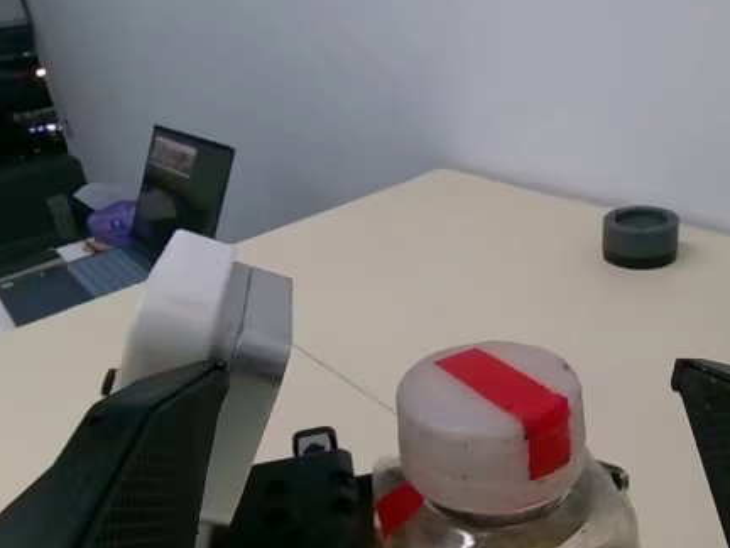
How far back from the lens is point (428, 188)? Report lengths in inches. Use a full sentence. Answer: Seen from the camera, point (428, 188) lies at a depth of 32.9 in.
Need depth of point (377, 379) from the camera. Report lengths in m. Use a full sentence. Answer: The depth of point (377, 379) is 0.469 m.
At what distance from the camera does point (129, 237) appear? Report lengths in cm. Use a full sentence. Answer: Point (129, 237) is at a depth of 106.4 cm.
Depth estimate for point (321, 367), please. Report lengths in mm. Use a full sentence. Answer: Measured from the camera, point (321, 367) is 495 mm away.
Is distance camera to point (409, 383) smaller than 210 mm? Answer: yep
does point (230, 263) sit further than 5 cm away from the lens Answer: yep
